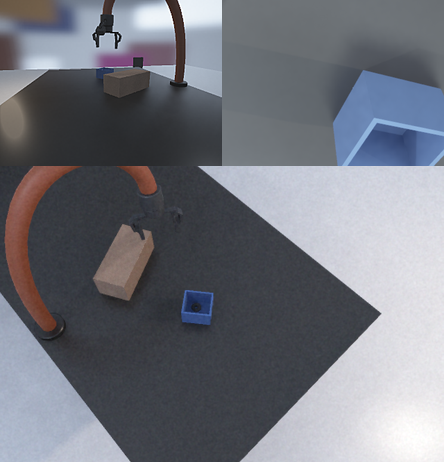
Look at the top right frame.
[INFO] viewer distance to pixel [319, 156]: 44.8 cm
[INFO] pixel [354, 13]-pixel [265, 165] closer to camera: pixel [354, 13]
[INFO] pixel [436, 127] depth value: 33.3 cm
[INFO] nearest to cam (pixel [437, 163]|the bin at [390, 141]): the bin at [390, 141]
[INFO] pixel [435, 115] depth (from camera): 34.6 cm
[INFO] direct distance pixel [436, 127]–the bin at [390, 141]: 8.9 cm
[INFO] pixel [431, 56] depth estimate: 35.1 cm
